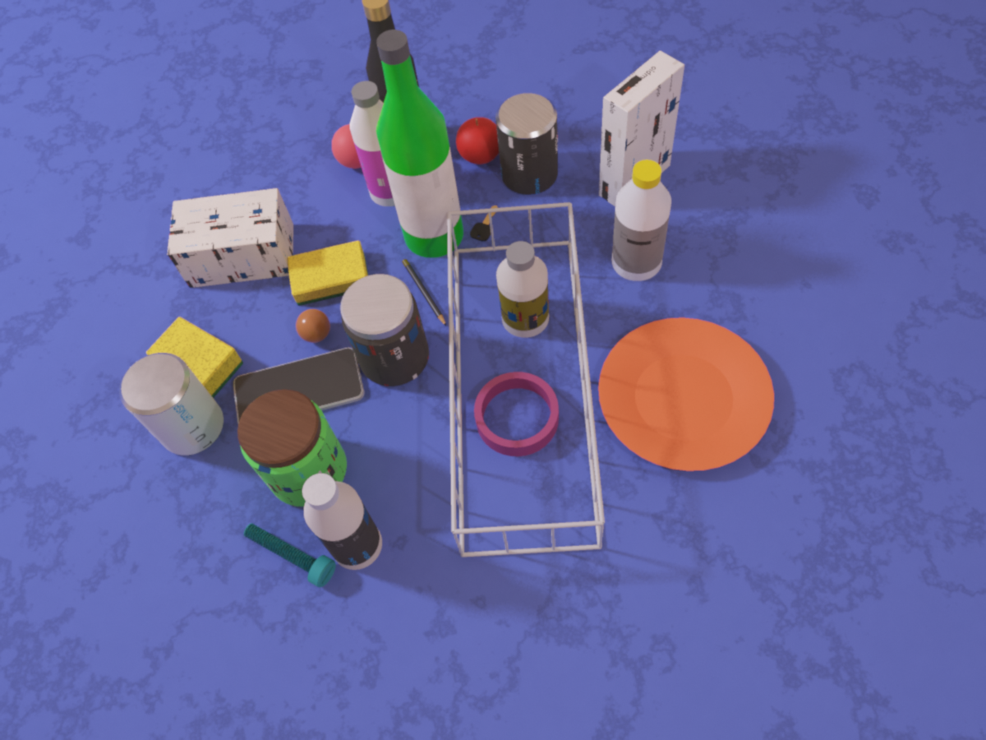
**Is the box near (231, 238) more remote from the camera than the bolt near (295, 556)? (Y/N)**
Y

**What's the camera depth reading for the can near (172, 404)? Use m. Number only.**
0.886

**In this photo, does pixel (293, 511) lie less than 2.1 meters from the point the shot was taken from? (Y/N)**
Y

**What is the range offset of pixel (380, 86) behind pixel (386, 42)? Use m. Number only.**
0.214

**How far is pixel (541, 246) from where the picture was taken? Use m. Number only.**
1.077

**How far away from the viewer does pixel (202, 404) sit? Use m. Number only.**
0.932

